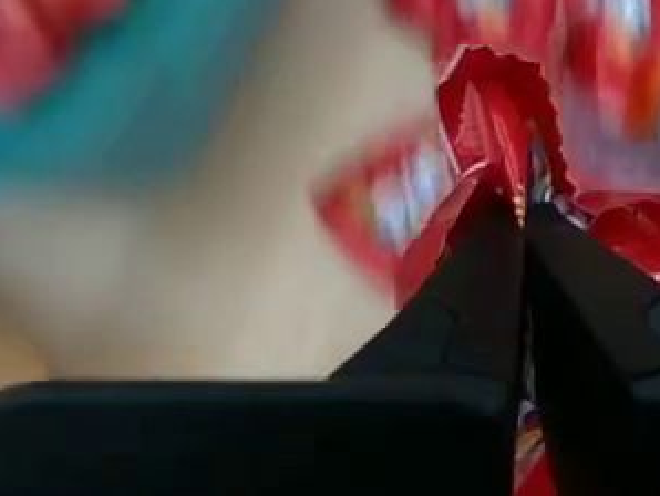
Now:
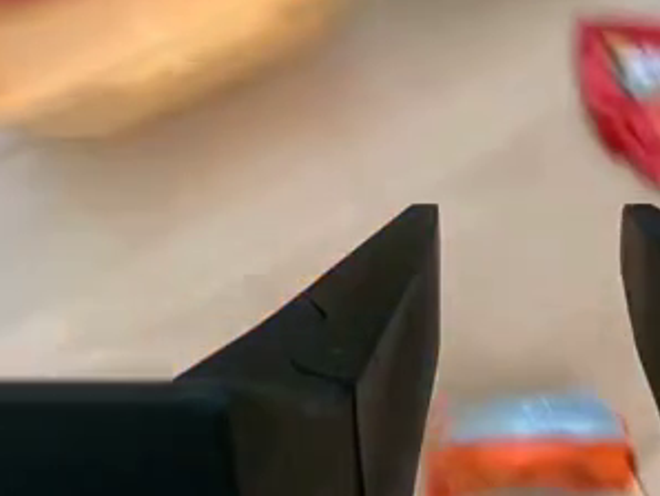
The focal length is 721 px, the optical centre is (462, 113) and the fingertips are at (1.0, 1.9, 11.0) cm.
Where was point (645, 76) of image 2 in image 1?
[392, 218]
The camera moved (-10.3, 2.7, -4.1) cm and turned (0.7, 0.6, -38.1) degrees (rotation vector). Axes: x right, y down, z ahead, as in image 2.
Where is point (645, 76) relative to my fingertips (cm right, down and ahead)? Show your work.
Same point in image 1: (392, 218)
Lens distortion: small
Corrected for the turn = (392, 218) rotated by (-0.7, -0.6, 38.1) degrees = (332, 158)
Shift in x = 332 − 645 = -313 px
Pixels from centre = 332 − 462 = -130 px
Depth = (focal length × move right − pixels from centre × move ahead) ÷ shift = (721 × (-10.3) − (-130) × (-4.1)) ÷ (-313) = (-7426.3 − 533) ÷ (-313) = -7959.3 ÷ (-313) = 25.4 cm
Right of the camera = (x − centre x) × depth ÷ focal length = (645 − 462) × 25.4 ÷ 721 = 6.4 cm
Down from the camera = (y − centre y) × depth ÷ focal length = (76 − 113) × 25.4 ÷ 721 = -1.3 cm
From the fingertips = (right, down, depth) − fingertips = (6.4, -1.3, 25.4) − (1.0, 1.9, 11.0) = (5.4, -3.2, 14.4) cm
Would closing now pinch that exact spot? no
